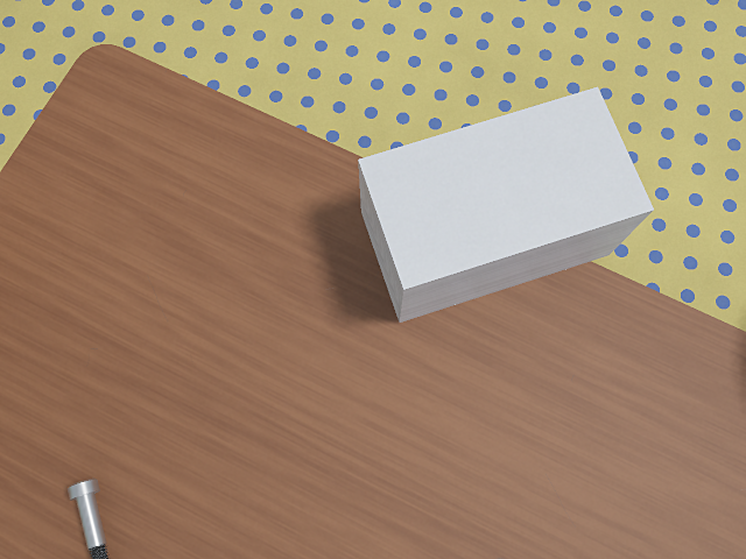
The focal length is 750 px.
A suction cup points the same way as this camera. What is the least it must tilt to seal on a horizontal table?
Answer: 16°
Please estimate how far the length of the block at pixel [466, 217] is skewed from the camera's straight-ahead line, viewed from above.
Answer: 73°
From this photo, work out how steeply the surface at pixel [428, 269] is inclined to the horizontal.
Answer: 0°
